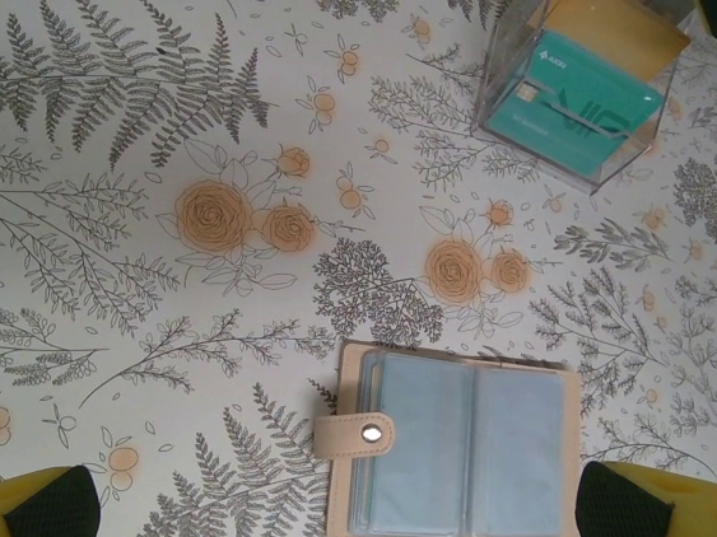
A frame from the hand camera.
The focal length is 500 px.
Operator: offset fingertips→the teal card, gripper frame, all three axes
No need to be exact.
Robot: right by 152mm, up by 49mm and forward by 267mm
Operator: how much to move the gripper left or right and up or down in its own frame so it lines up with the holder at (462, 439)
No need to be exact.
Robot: right by 75mm and down by 118mm
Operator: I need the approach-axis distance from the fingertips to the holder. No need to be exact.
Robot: ~150mm
